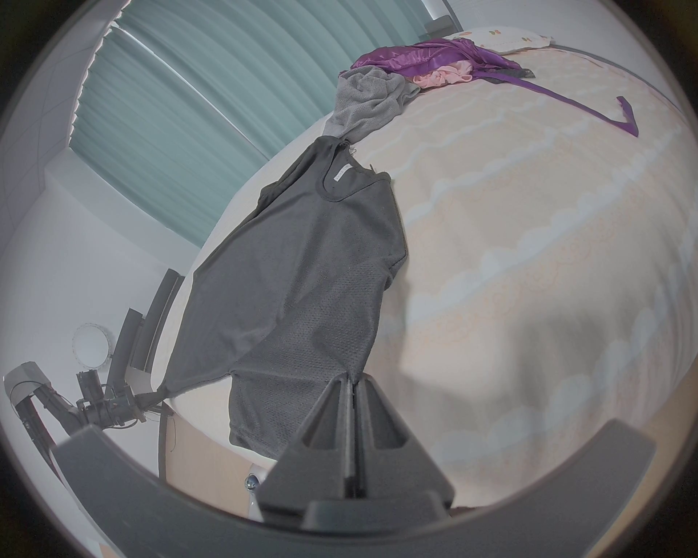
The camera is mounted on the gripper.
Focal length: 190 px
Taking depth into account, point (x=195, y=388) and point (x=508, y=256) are 40.1 cm apart.
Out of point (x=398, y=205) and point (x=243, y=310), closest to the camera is point (x=398, y=205).
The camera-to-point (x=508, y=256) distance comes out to 8.6 cm.
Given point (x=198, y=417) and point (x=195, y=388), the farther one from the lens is point (x=195, y=388).
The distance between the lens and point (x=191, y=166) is 128.2 cm.
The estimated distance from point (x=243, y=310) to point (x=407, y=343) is 20.5 cm.
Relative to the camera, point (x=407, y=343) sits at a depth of 9.9 cm.
